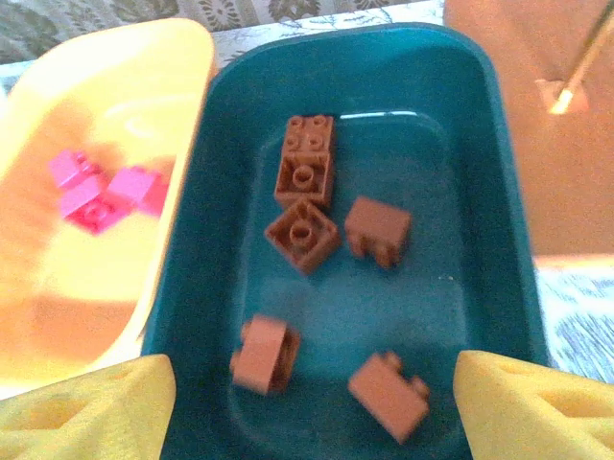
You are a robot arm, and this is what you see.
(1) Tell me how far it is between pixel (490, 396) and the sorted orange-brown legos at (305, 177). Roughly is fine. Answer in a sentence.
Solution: distance from pixel (490, 396) to the sorted orange-brown legos at (305, 177) is roughly 18 centimeters
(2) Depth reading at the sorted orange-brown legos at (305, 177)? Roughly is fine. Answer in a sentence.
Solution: The camera sees the sorted orange-brown legos at (305, 177) at a depth of 24 centimeters.
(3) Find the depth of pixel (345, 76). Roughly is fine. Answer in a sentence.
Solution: Looking through the camera, pixel (345, 76) is about 24 centimeters away.
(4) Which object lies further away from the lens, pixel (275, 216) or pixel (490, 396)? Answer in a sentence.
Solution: As for pixel (275, 216) and pixel (490, 396), the farther away is pixel (275, 216).
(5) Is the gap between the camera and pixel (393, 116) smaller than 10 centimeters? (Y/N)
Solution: N
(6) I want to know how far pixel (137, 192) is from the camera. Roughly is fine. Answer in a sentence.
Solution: From the viewpoint of this photo, pixel (137, 192) is 24 centimeters away.
